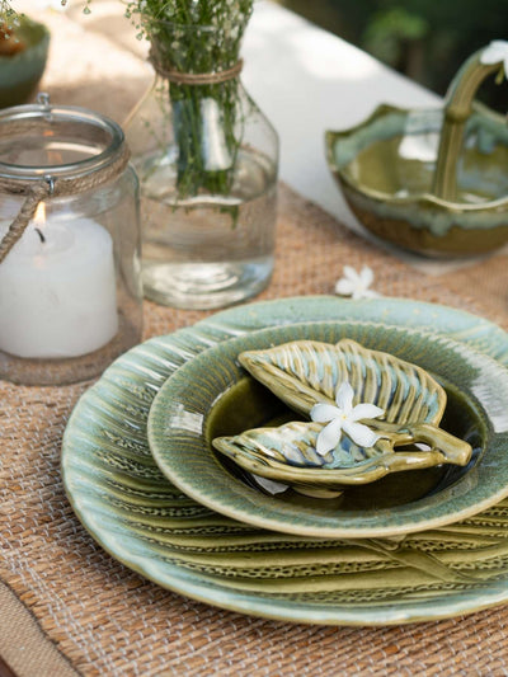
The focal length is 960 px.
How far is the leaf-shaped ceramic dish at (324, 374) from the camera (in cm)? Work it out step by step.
Endpoints: (241, 365), (444, 390)
True size ≈ 13.4 cm
Size in the image = √((444 - 241)² + (390 - 365)²) = 205 px
Depth = focal length · true size / size in the image = 960 · 13.4 / 205 = 62.8 cm
